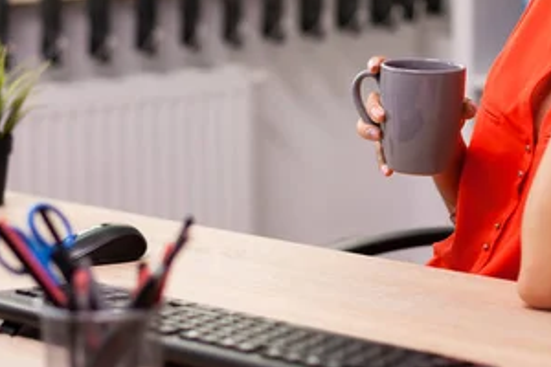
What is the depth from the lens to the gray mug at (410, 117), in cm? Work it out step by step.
Opposite edges: (409, 58), (409, 175)
True size across the view ≈ 11.5 cm
Size in the image = 175 - 58 = 117 px
Focal length ≈ 1490 px
Depth = focal length · true size / size in the image = 1490 · 11.5 / 117 = 146.5 cm
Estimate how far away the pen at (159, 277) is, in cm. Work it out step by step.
Opposite edges: (188, 215), (147, 310)
True size across the view ≈ 6.0 cm
Size in the image = √((188 - 147)² + (310 - 215)²) = 103 px
Depth = focal length · true size / size in the image = 1490 · 6.0 / 103 = 86.8 cm
